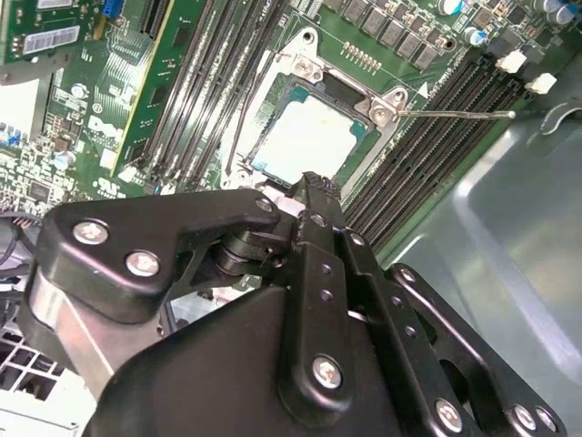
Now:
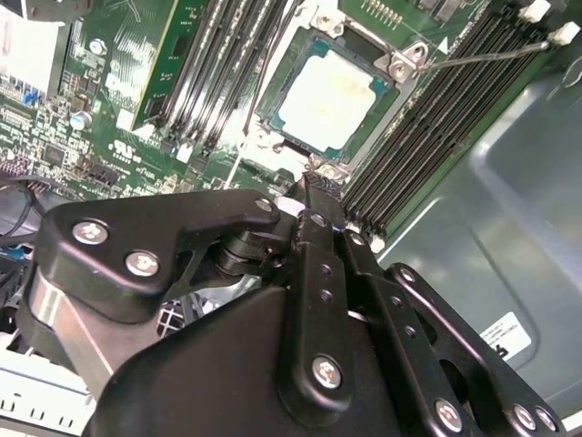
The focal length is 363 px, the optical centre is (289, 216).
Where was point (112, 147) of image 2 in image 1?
[96, 184]
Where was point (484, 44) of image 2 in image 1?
[463, 89]
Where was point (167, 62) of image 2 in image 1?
[147, 110]
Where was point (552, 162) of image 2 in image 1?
[529, 211]
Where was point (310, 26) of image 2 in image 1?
[289, 73]
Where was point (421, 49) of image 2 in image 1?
[401, 94]
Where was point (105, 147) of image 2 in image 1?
[90, 185]
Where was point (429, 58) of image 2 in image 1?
[409, 102]
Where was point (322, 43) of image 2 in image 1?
[302, 89]
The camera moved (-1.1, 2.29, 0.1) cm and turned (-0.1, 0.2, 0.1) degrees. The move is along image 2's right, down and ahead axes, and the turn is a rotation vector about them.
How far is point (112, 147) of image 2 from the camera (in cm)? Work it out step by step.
Match in image 1: (96, 184)
Lens distortion: small
Without the rotation = (96, 184) rotated by (0.1, -0.2, -0.1) degrees = (94, 184)
Disparity in y = 184 - 147 = 37 px
Pixels from centre = 184 - 216 = -32 px
Depth = (focal length * move down - pixels from centre * move ahead) / disparity = (363 * 2.29 - (-32) * 0.1) / 37 = (831.27 - (-3.2)) / 37 = 834.47 / 37 = 22.6 cm
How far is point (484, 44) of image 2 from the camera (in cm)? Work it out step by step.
Match in image 1: (463, 89)
Lens distortion: small
Without the rotation = (463, 89) rotated by (0.1, -0.2, -0.1) degrees = (461, 88)
Disparity in y = 88 - 44 = 44 px
Pixels from centre = 88 - 216 = -128 px
Depth = (focal length * move down - pixels from centre * move ahead) / disparity = (363 * 2.29 - (-128) * 0.1) / 44 = (831.27 - (-12.8)) / 44 = 844.07 / 44 = 19.2 cm
